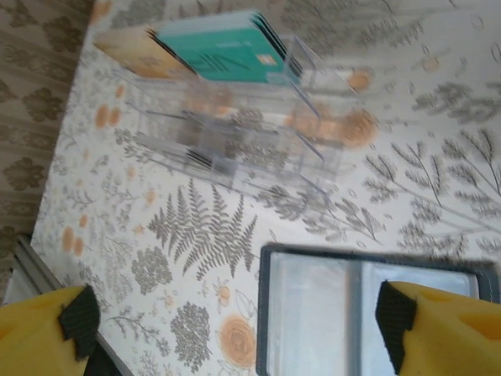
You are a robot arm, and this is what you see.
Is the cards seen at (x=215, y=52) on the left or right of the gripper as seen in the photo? left
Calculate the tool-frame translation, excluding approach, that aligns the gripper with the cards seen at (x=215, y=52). left by 0.5 in, up by 2.1 in
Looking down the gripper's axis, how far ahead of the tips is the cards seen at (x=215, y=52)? 5.9 in
